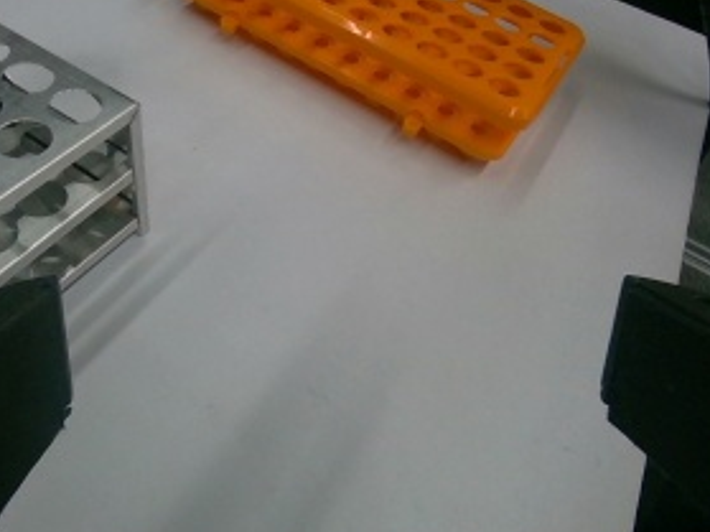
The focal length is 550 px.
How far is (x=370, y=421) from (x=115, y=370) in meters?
0.104

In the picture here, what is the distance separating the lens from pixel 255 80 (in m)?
0.335

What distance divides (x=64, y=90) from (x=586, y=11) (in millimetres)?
446

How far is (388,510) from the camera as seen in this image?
210 mm

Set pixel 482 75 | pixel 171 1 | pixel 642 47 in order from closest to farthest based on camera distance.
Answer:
pixel 482 75 → pixel 171 1 → pixel 642 47

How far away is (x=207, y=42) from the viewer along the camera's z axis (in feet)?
1.136

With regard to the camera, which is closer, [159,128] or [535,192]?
[159,128]

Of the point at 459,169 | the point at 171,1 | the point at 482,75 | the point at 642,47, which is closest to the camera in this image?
the point at 482,75

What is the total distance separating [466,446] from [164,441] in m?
0.121

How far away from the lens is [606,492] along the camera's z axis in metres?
0.238

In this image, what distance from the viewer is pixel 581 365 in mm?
273

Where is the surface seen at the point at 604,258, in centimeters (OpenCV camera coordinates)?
(13.4, -0.4, 31.9)

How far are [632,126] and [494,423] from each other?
0.857ft

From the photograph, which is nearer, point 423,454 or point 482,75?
point 423,454

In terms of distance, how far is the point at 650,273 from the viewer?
32.1cm

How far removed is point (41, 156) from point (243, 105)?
6.47 inches

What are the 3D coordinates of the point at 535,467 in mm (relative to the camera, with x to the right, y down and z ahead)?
(72, 82, 236)

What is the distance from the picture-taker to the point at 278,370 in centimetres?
23.0

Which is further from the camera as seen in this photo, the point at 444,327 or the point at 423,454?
the point at 444,327

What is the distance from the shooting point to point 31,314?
0.072 meters

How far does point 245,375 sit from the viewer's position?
0.224 meters

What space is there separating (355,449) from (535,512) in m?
0.074

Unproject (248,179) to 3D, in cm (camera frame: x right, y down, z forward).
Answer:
(-5.7, -4.6, 28.7)
